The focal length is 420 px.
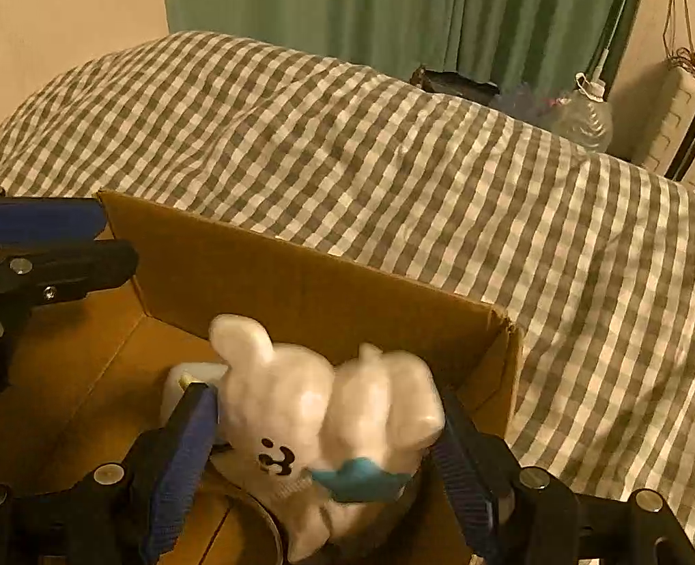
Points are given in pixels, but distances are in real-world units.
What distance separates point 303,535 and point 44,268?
0.467ft

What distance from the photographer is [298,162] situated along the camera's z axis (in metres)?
0.312

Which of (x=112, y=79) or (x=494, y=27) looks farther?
(x=494, y=27)

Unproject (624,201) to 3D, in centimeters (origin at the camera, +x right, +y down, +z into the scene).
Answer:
(20.7, -6.0, 26.1)

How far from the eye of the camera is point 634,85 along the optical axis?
1.433 m

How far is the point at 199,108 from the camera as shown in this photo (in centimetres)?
32.3

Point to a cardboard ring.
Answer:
(214,563)

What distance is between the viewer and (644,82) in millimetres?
1389

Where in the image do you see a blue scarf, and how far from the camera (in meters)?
(363, 481), 0.101 meters

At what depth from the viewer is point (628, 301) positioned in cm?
22.6

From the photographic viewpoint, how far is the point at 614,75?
58.00 inches

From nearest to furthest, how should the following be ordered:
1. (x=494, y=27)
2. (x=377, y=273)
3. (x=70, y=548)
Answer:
(x=70, y=548)
(x=377, y=273)
(x=494, y=27)

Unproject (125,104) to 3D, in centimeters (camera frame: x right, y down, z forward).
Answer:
(-19.2, -15.7, 31.1)

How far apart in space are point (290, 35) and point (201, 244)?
43.29 inches

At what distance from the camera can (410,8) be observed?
1.501m

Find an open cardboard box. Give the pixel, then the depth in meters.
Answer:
(296, 270), 0.180 meters

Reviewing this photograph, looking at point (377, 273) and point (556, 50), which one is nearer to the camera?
point (377, 273)

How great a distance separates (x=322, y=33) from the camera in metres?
1.153

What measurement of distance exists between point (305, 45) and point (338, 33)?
179 millimetres

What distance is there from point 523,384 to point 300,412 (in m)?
0.180
